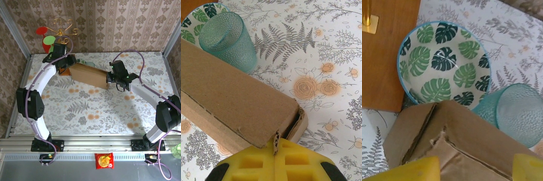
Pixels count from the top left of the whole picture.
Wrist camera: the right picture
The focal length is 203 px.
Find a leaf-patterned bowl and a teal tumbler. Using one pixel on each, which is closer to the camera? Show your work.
Leaf-patterned bowl: pixel (446, 65), depth ≈ 29.8 cm
Teal tumbler: pixel (521, 114), depth ≈ 23.7 cm
Depths: 23.7 < 29.8
Answer: teal tumbler
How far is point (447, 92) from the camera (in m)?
0.29
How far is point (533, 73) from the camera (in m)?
0.39
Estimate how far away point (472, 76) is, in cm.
29.4
